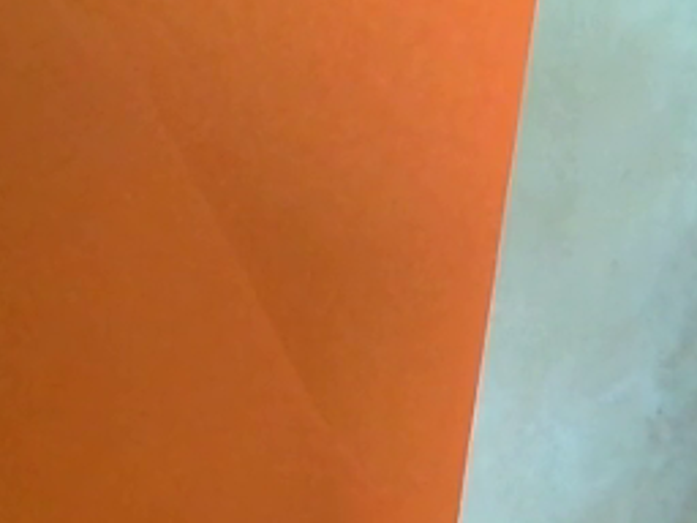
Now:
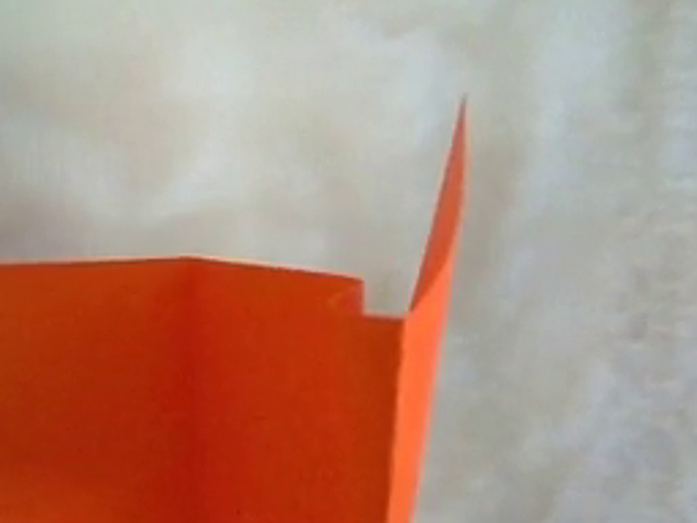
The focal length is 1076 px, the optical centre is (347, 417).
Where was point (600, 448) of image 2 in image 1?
out of view
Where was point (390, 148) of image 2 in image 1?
out of view
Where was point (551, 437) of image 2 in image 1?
out of view
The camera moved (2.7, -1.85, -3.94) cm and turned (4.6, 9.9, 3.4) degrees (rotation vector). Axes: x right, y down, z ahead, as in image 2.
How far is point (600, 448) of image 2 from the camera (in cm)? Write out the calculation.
In image 1: out of view, so can't triangulate
Depth by eye: about 33.1 cm
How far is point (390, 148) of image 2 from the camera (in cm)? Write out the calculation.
In image 1: out of view, so can't triangulate
Depth by eye: about 19.7 cm
